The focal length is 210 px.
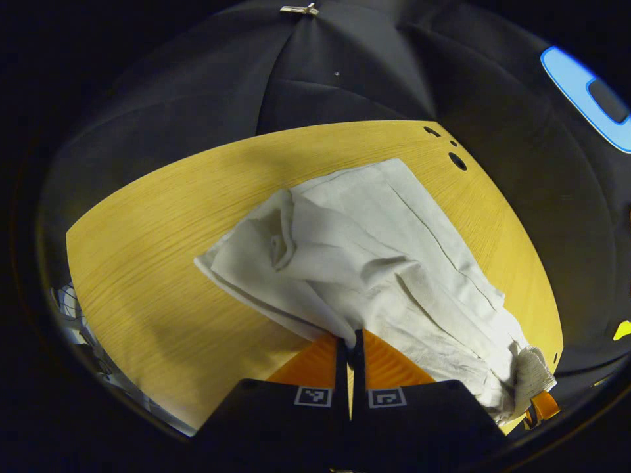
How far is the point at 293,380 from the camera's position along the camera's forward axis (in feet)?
0.227

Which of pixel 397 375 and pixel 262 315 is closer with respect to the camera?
pixel 397 375

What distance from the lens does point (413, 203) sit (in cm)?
22.2

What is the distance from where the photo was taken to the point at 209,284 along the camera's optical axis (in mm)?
140

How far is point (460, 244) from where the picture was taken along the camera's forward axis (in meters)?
0.209

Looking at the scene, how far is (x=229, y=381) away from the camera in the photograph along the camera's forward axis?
11.1 cm

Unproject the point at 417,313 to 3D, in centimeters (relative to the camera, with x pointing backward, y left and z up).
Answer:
(-15.3, -8.5, -7.5)

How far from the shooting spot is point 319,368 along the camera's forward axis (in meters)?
0.080

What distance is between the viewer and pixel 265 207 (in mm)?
166

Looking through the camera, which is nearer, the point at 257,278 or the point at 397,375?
the point at 397,375

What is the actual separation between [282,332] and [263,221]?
0.095 meters

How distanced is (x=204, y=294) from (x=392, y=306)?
146 millimetres

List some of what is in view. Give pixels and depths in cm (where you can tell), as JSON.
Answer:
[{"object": "worktop", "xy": [150, 276]}, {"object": "trousers", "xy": [367, 256], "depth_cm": 16.8}]

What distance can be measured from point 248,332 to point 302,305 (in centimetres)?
4.6

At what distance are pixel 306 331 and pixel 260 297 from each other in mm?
41

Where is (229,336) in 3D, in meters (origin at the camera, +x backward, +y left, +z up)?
(-0.124, 0.064, -0.077)

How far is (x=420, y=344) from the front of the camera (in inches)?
5.42
